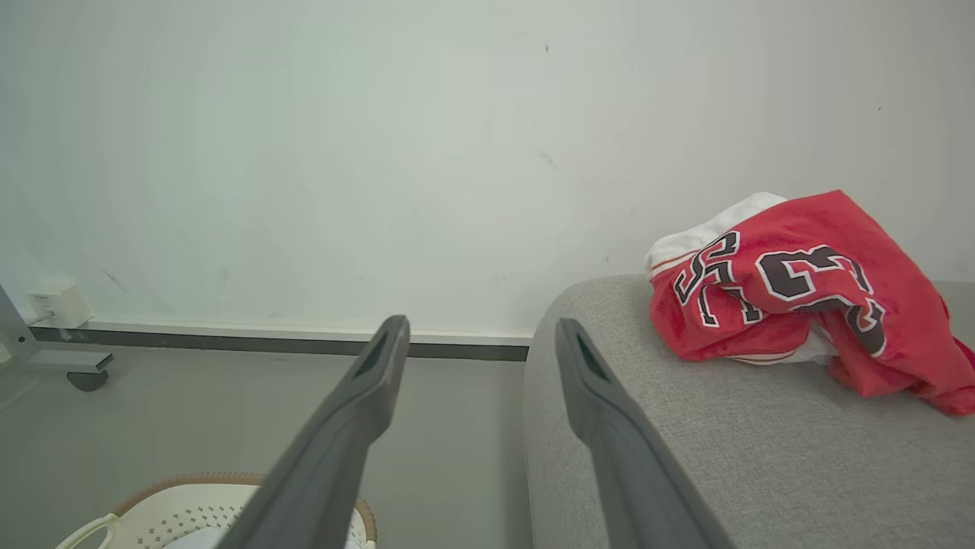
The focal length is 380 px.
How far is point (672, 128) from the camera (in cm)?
59.6
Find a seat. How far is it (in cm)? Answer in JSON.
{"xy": [724, 443], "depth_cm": 24.3}
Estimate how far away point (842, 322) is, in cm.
25.8
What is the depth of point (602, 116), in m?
0.589
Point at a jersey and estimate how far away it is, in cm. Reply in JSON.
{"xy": [807, 297], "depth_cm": 24.3}
